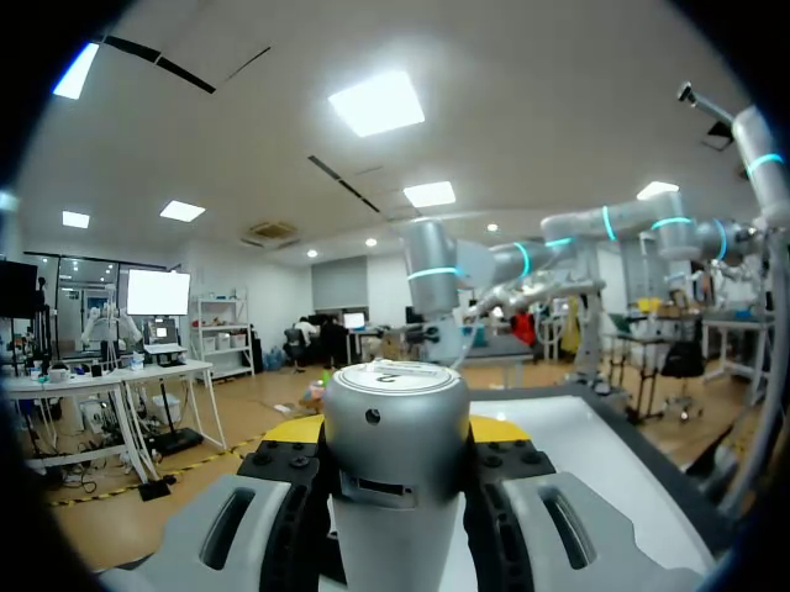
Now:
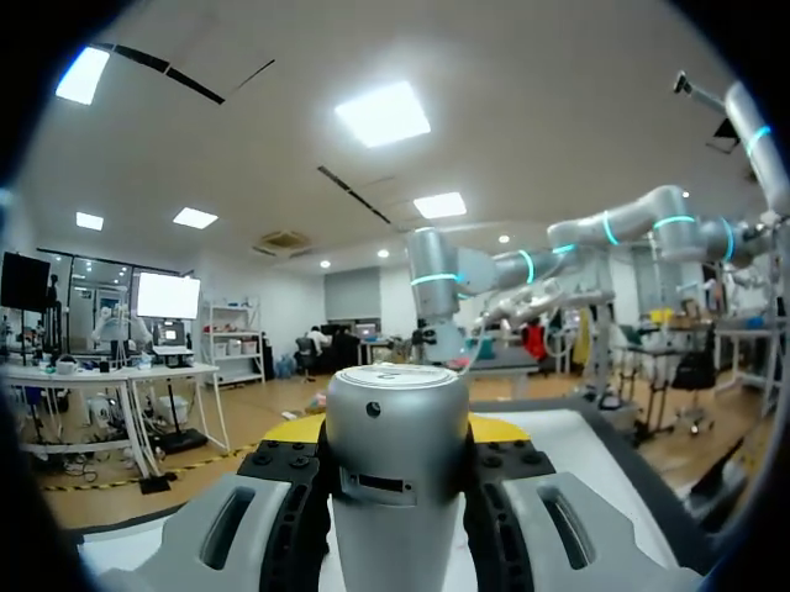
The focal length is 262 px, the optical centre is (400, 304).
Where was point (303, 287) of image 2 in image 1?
[290, 278]
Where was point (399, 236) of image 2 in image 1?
[387, 224]
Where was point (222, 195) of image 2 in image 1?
[210, 186]
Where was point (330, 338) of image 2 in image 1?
[318, 328]
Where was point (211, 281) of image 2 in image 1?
[199, 275]
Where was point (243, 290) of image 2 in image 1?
[231, 282]
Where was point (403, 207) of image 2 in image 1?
[392, 196]
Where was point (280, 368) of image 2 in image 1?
[269, 360]
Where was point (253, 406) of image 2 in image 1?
[246, 400]
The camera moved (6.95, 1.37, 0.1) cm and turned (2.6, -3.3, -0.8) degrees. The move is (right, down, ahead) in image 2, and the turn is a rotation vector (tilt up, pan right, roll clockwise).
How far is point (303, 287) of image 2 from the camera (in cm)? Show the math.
In image 1: (290, 278)
Lens distortion: too large to triangulate
Depth ≈ 565.8 cm
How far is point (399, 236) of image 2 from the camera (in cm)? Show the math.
In image 1: (387, 224)
Lens distortion: small
Without the rotation = (387, 224) rotated by (-2.6, 3.3, 0.8) degrees = (403, 237)
Parallax in x = 403 − 399 = 4 px, too small to triangulate
Depth ≈ 437.2 cm
